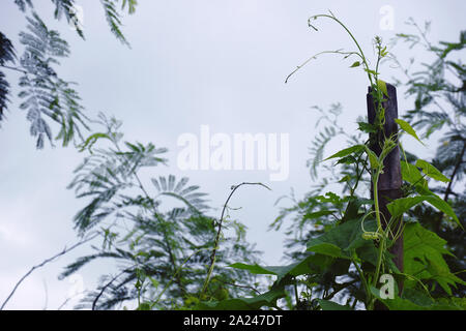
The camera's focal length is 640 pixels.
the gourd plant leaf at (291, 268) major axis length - 0.6 ft
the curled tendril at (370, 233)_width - 0.1 ft
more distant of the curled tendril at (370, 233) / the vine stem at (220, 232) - The vine stem
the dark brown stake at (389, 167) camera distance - 4.3 ft
